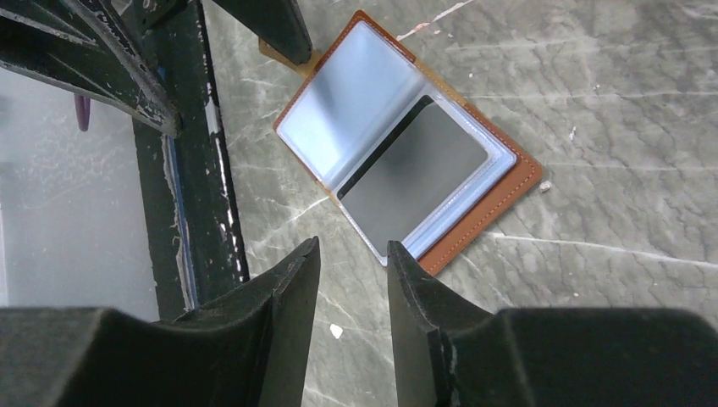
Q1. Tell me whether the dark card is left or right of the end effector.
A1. right

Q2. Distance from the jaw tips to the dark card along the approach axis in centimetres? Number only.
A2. 6.9

